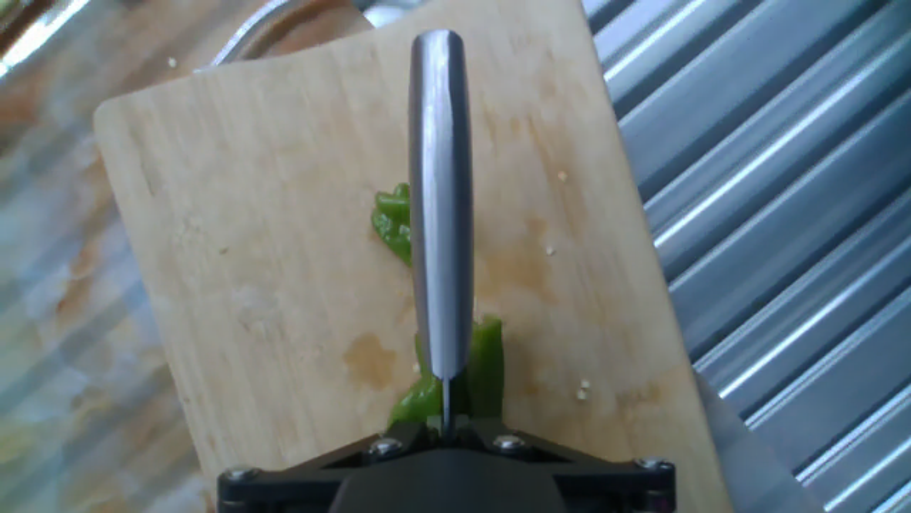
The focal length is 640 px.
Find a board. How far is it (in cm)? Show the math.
Pixel: (254, 150)
Endpoints: (175, 379), (647, 235)
Size in pixels = sqrt((647 - 175)^2 + (379 - 235)^2) = 493 px
True size ≈ 23.3 cm
Distance from the camera = focal length * true size / size in pixels = 640 * 23.3 / 493 = 30.2 cm
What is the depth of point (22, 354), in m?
0.32
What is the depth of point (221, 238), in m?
0.30
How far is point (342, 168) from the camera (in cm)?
30.2
